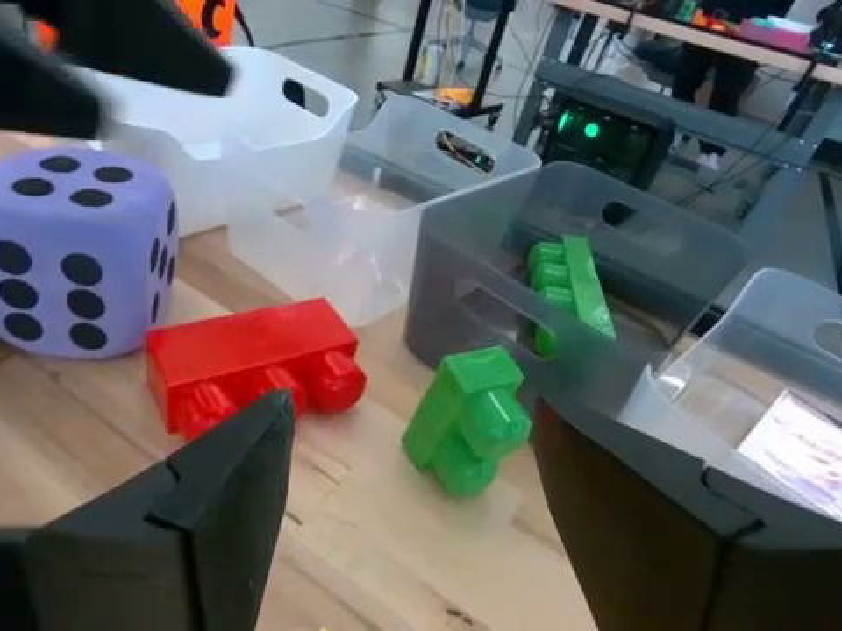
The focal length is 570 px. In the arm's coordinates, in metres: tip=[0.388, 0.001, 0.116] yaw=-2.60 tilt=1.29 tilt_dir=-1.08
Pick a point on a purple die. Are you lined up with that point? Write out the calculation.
Purple die: at (69, 251)
Spot straight below the gripper: below the picture
Error right in the picture ≈ -0.127 m
Error up in the picture ≈ 0.135 m
Picture right, in the arm's axes = (cos(yaw), sin(yaw)) = (cos(-2.60), sin(-2.60)) = (-0.857, -0.516)
Picture up, in the arm's axes = (-sin(yaw), cos(yaw)) = (0.516, -0.857)
Move = error right · picture right + error up · picture up = -0.127 · (-0.857, -0.516) + 0.135 · (0.516, -0.857) = (0.178, -0.050) m
Goal = tip + move = (0.388, 0.001) + (0.178, -0.050) = (0.566, -0.049) m
Distance to move = √(0.178² + (-0.050)²) = 0.185 m
Lined up (within 0.02 m)? 0.185 ≥ 0.02, so no
